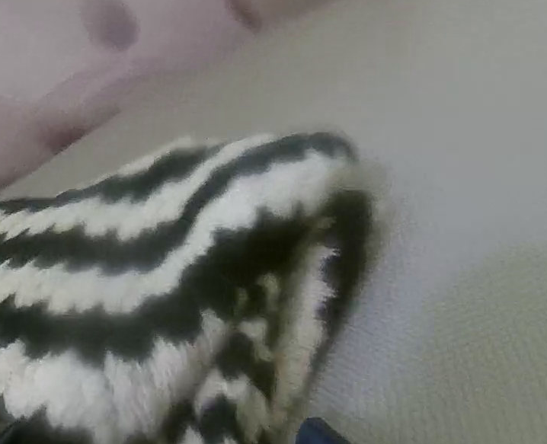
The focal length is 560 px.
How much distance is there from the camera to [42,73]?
1.970 ft

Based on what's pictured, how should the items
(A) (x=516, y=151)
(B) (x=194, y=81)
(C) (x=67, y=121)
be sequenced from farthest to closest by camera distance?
1. (C) (x=67, y=121)
2. (B) (x=194, y=81)
3. (A) (x=516, y=151)

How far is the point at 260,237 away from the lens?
0.181 metres

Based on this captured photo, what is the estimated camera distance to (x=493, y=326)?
162mm

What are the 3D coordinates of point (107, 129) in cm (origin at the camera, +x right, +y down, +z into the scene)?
(-17.9, -10.4, 60.0)

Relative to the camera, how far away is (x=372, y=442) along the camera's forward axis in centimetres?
15.1

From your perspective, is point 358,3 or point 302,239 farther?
point 358,3

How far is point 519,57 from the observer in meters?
0.271

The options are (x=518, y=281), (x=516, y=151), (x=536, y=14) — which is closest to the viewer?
(x=518, y=281)

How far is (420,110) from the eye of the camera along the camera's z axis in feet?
0.922

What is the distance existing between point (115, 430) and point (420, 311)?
10.6cm

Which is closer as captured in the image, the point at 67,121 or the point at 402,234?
the point at 402,234

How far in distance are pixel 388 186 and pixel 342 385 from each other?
101mm

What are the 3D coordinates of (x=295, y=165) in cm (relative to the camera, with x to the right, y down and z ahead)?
(0.8, -2.0, 20.1)

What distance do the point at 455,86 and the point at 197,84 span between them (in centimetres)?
31.7

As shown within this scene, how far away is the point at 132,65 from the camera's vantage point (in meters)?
0.604

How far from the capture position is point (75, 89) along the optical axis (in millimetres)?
617

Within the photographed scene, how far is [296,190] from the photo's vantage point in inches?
7.60

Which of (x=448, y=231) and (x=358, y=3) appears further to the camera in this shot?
(x=358, y=3)

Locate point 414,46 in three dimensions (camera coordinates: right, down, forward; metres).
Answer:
(0.095, -0.114, 0.351)

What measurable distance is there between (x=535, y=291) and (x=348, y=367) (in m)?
0.066

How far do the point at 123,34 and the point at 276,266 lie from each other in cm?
48.2

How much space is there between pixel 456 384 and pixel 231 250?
0.080 meters
